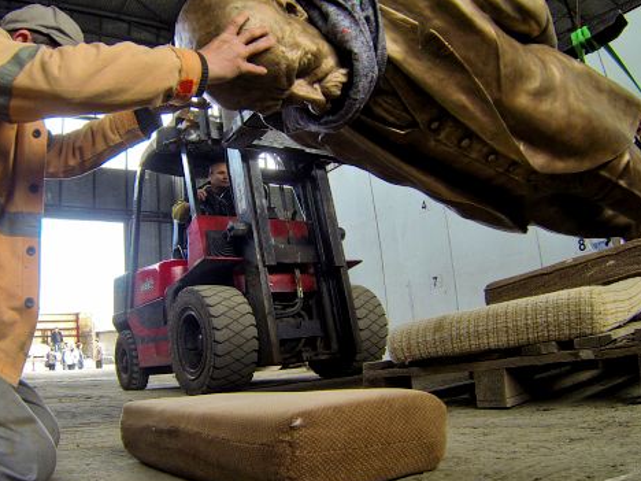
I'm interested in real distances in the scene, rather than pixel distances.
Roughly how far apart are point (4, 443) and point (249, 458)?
651 mm

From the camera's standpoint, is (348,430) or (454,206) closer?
(348,430)

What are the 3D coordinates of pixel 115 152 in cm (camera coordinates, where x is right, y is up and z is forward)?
(-76, 33, 208)

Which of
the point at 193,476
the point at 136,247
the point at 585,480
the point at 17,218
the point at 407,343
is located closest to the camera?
the point at 585,480

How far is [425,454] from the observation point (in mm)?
1336

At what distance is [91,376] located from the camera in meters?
10.3

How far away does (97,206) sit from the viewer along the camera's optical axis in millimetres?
15334

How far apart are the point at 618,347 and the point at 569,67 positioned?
1.12 meters

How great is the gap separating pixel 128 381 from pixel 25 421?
4.94 metres

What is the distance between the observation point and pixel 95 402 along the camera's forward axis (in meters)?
4.46

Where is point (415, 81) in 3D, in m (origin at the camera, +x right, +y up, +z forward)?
(0.21, 0.36, 1.35)

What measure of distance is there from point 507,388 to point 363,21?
69.4 inches

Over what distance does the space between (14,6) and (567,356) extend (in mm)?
14369

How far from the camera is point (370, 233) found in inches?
360

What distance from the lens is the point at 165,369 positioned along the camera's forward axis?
18.1 ft

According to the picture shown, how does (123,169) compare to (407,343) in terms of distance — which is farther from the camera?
(123,169)

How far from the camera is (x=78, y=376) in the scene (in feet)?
35.4

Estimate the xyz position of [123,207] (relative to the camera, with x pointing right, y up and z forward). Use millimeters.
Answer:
(-5542, 925, 15716)

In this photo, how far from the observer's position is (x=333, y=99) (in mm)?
1277

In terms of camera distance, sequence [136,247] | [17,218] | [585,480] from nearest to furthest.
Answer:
[585,480] < [17,218] < [136,247]

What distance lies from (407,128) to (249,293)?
3133 mm

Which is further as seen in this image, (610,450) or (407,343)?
(407,343)

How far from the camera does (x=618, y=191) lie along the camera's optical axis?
201 centimetres
